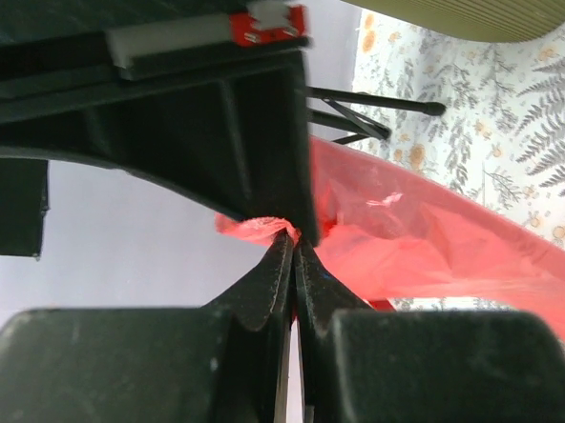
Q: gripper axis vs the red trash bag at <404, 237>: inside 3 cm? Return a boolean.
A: False
